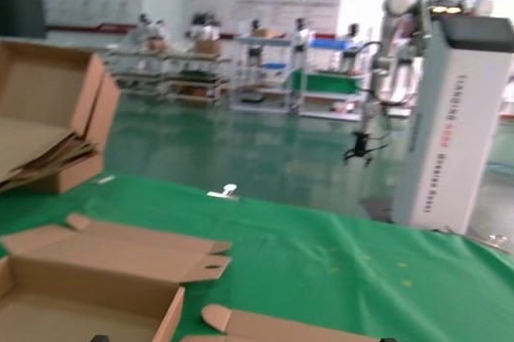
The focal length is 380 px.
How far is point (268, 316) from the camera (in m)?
0.509
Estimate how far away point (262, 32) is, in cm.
558.4
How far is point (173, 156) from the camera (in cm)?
357.6
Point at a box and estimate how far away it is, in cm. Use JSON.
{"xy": [88, 279], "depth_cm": 49.4}
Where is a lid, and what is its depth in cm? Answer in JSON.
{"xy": [136, 251], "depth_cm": 60.6}
